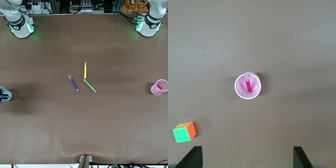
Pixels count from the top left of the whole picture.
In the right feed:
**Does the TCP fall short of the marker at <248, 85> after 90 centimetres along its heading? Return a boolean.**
False

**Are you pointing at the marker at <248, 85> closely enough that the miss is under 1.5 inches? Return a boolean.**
False

